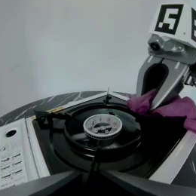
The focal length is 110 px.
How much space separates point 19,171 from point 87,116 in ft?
0.50

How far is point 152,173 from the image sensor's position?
0.339ft

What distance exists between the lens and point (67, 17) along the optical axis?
66.8cm

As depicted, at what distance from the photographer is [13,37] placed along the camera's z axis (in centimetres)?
58.4

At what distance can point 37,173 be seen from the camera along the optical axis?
10.4 cm

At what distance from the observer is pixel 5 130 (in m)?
0.18

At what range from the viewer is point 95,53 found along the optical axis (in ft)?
2.70

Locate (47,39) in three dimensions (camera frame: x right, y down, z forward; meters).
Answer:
(-0.321, -0.388, 0.673)

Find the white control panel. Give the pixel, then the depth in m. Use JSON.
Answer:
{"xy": [11, 157], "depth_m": 0.121}

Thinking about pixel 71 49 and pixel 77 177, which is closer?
pixel 77 177

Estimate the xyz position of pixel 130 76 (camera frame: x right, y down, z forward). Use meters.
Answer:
(0.289, -0.194, 1.001)

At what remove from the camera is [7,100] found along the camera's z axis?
2.259 feet

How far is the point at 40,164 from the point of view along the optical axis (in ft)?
0.38

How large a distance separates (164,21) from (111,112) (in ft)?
0.64

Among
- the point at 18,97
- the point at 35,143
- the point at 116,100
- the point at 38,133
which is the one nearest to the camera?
the point at 35,143

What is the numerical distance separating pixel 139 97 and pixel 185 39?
118mm

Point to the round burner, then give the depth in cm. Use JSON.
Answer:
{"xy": [102, 126], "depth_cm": 20.2}

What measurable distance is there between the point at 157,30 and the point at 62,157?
25.3 centimetres

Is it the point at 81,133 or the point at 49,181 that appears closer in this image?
the point at 49,181
